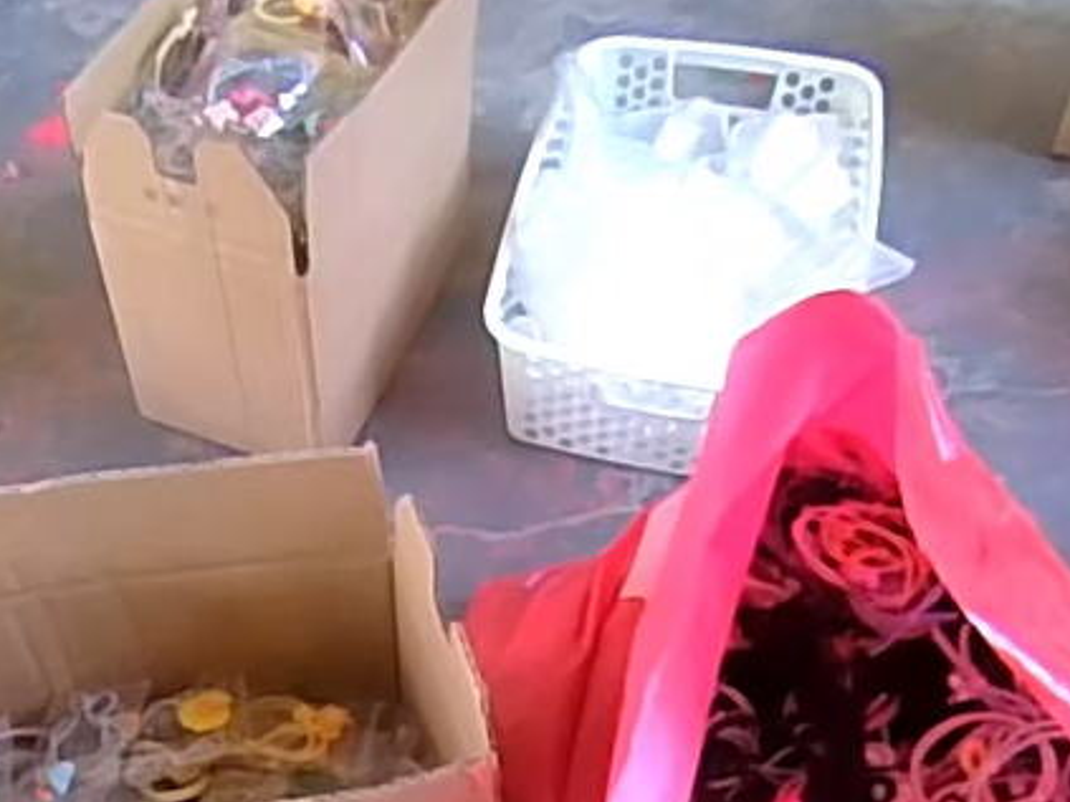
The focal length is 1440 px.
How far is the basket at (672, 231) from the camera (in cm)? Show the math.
Endpoints: (683, 39), (683, 476)
Physical span ≈ 26.2 cm
Span in pixels = 476 - 39 = 437 px
Distance = focal length * physical span / span in pixels = 1440 * 26.2 / 437 = 86.3 cm
